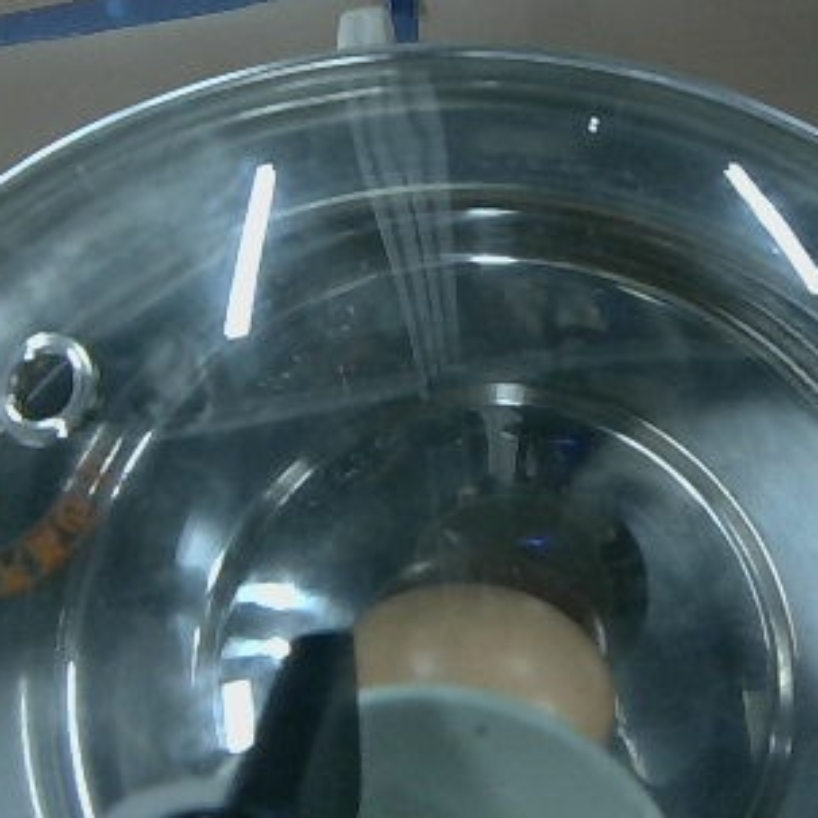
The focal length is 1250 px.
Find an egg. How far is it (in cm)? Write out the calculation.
Location: (462, 633)
Opposite edges: (359, 620), (612, 678)
Apparent size = sqrt((612 - 359)^2 + (678 - 620)^2) = 260 px
True size ≈ 5.2 cm
Depth = focal length * true size / apparent size = 1250 * 5.2 / 260 = 25.0 cm
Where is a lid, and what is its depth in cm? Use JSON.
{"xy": [746, 403], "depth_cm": 25.6}
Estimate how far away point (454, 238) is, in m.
0.236
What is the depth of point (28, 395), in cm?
22.0
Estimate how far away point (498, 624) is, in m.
0.242
